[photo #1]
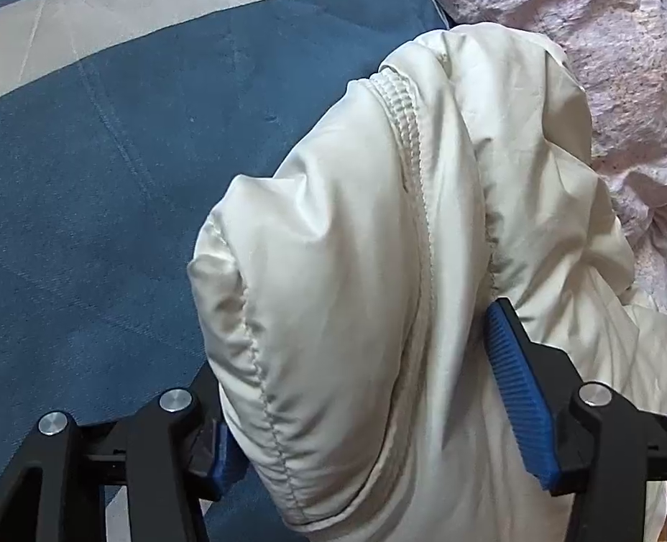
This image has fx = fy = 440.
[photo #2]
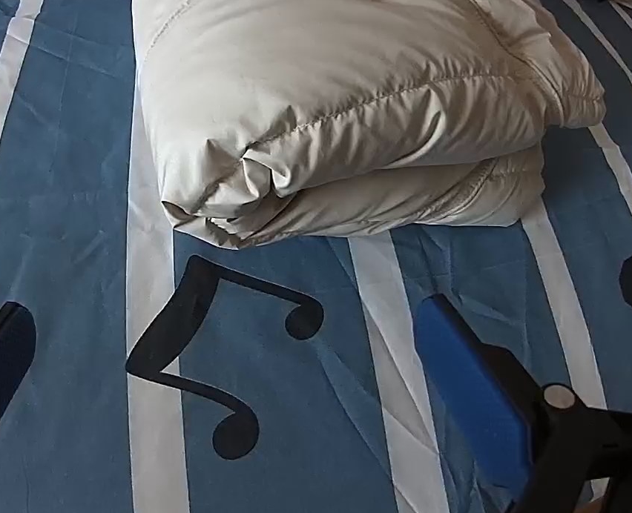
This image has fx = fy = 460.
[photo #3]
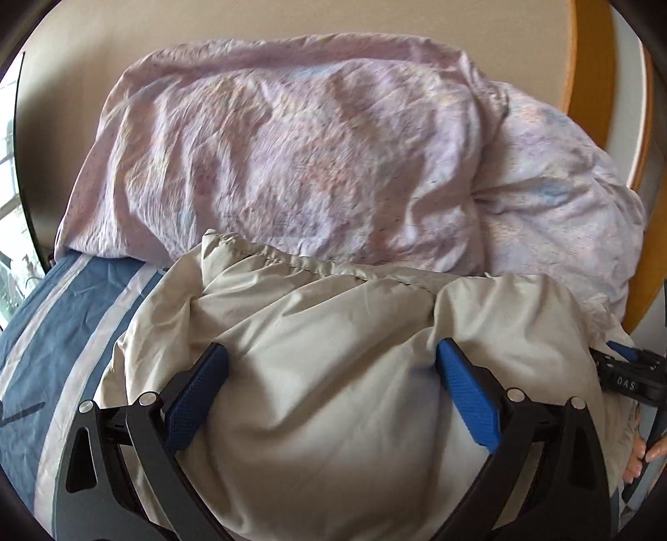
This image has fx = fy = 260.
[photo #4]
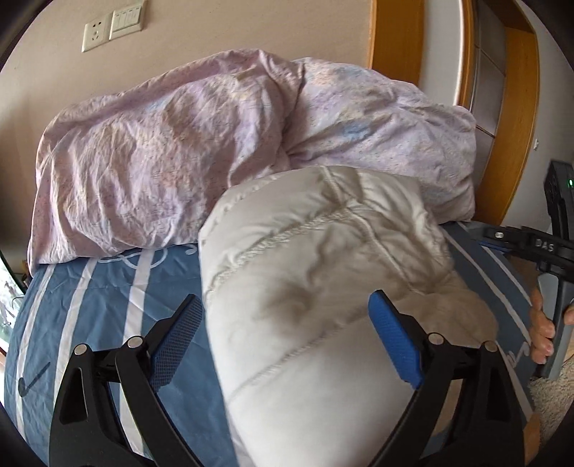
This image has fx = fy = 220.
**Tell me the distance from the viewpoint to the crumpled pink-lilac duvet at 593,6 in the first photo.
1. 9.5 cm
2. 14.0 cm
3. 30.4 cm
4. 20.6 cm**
3

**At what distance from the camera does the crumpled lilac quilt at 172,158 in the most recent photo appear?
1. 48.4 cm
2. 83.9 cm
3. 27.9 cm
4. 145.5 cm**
3

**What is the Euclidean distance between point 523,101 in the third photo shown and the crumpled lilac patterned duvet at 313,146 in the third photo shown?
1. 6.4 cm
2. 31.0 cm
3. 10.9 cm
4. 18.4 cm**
2

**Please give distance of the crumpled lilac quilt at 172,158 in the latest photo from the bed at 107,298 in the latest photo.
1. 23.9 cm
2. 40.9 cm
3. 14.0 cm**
1

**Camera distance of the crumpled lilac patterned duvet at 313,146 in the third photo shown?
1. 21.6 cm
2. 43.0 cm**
1

